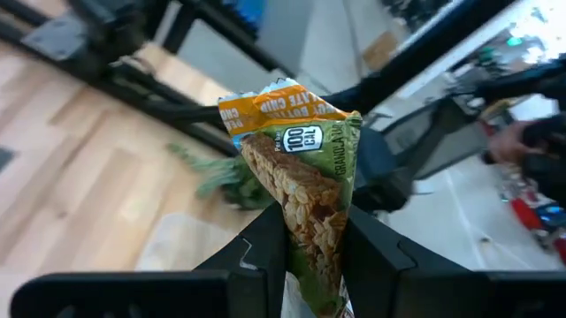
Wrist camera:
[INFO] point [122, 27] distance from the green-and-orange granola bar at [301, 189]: 0.42 m
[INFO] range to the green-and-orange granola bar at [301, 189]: 0.08 m
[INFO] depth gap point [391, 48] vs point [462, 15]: 3.57 m
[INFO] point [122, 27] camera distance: 0.38 m
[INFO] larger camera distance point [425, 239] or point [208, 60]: point [425, 239]
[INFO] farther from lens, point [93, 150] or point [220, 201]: point [220, 201]
